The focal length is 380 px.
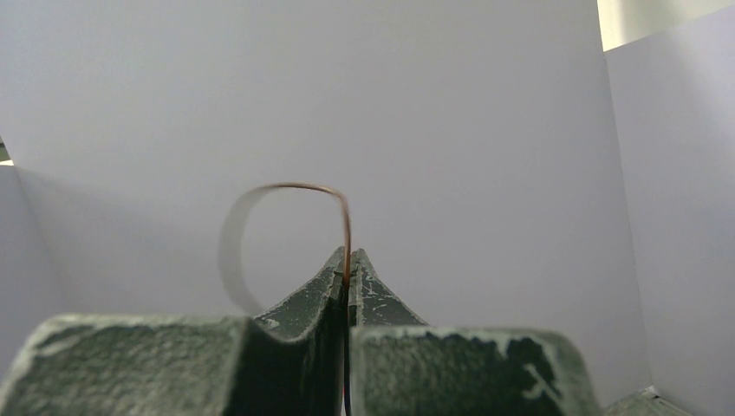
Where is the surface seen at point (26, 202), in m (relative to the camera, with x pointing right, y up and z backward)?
(-0.555, 0.013, -0.604)

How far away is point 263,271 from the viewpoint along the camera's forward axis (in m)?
0.71

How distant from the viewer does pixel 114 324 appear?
1.35 inches

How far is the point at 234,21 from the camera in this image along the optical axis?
2.156ft

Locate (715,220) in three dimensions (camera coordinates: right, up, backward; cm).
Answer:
(70.2, -2.1, -74.4)

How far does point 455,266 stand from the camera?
80.9 cm

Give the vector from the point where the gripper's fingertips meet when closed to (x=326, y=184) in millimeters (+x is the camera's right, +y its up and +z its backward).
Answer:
(-71, 68, -573)

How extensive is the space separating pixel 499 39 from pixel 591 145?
13.07 inches

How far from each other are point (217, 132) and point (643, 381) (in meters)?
1.20

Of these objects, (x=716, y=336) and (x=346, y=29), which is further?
(x=716, y=336)

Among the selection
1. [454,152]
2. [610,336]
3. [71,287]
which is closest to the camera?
[71,287]

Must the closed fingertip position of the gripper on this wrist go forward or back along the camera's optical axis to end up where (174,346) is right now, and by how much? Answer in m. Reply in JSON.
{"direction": "back", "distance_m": 0.117}

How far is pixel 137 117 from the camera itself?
632 mm

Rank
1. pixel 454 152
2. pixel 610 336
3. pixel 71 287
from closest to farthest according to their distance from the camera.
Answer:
pixel 71 287 < pixel 454 152 < pixel 610 336

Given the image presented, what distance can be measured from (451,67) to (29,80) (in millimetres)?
739

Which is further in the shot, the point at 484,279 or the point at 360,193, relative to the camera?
the point at 484,279

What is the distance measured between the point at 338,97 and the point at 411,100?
0.487ft

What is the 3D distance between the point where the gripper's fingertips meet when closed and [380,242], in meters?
0.61

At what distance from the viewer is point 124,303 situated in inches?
25.66

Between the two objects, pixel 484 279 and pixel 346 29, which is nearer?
pixel 346 29

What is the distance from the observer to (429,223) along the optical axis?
0.79 meters

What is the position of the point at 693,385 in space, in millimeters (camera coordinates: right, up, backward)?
(781, -417, -884)

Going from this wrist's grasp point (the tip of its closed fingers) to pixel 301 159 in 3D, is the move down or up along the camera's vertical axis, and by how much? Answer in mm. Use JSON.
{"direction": "up", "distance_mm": 112}

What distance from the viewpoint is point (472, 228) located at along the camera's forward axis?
0.81 m

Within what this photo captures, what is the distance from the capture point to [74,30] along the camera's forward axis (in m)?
0.60

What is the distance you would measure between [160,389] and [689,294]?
43.70 inches

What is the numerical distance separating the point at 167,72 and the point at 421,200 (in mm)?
524
